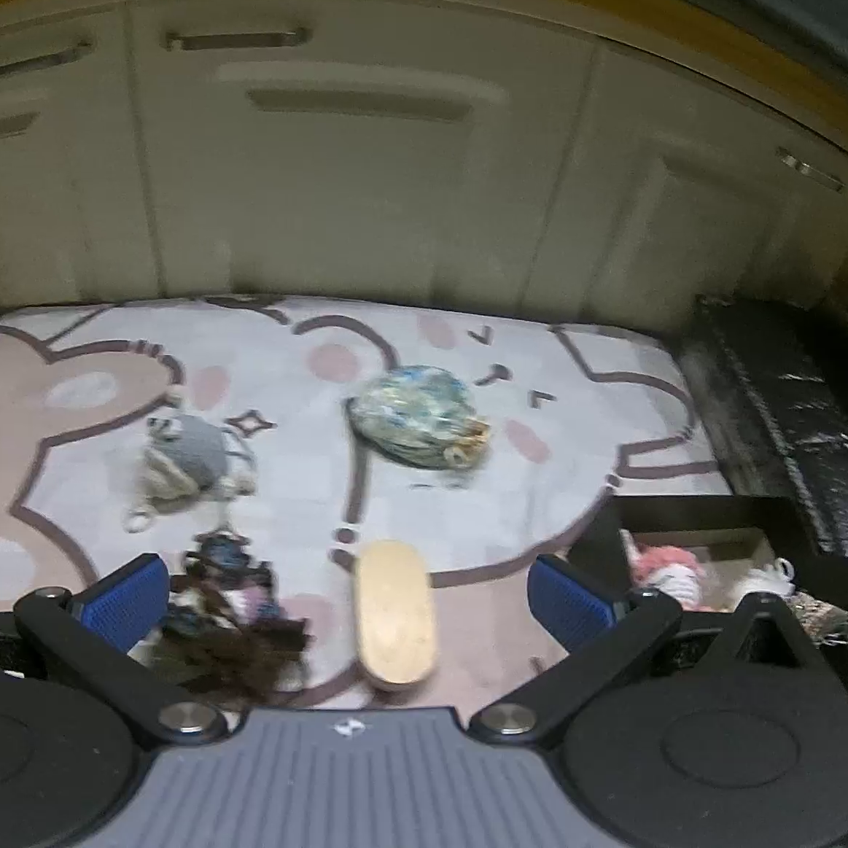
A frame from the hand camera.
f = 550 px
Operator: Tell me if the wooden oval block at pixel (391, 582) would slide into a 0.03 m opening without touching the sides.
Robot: no
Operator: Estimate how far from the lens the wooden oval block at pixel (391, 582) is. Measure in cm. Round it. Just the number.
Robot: 32
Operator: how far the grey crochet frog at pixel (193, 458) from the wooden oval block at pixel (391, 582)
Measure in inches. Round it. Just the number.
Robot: 6
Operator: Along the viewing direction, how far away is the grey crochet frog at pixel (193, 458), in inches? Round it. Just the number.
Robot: 14
